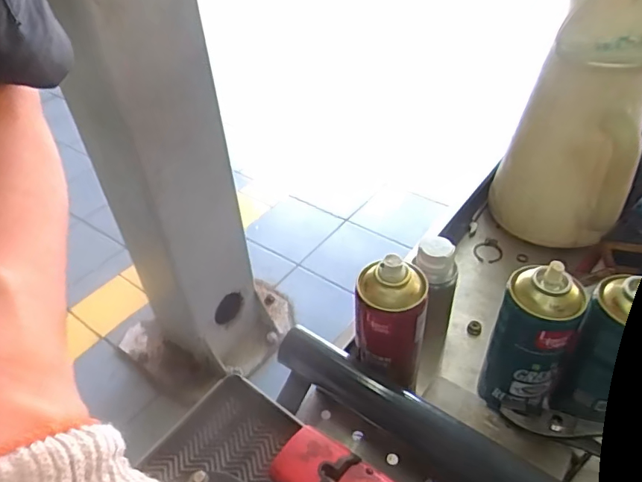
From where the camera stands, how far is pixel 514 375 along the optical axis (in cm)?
44.8

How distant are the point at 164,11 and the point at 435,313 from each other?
0.637 meters

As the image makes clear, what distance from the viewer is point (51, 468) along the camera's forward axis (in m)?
0.138

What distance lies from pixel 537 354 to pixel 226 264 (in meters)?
0.974

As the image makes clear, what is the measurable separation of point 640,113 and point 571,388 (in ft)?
1.083

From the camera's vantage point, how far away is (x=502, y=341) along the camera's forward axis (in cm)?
44.3

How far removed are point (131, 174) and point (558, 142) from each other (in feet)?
2.399

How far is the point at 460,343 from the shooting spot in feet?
1.864

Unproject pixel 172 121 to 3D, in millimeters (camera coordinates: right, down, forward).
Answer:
(-288, -231, 945)

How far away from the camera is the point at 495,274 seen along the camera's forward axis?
642 millimetres

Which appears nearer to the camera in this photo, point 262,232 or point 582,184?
point 582,184

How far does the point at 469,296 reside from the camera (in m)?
0.613

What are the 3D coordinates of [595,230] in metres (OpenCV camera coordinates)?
(0.340, -0.012, 0.603)

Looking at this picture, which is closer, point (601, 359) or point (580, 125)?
point (601, 359)

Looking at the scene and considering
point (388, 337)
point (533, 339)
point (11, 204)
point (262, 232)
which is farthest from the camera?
point (262, 232)

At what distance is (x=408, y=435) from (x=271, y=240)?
4.514 feet

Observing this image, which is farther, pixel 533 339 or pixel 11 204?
pixel 533 339

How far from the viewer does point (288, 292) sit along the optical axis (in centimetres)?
167.2

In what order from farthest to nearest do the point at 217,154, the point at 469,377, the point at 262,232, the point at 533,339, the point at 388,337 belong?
1. the point at 262,232
2. the point at 217,154
3. the point at 469,377
4. the point at 388,337
5. the point at 533,339

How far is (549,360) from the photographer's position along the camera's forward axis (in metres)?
0.425

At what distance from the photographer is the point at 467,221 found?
71.5 cm

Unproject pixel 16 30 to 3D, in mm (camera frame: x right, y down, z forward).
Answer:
(-137, -94, 218)

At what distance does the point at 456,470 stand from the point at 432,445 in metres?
0.026
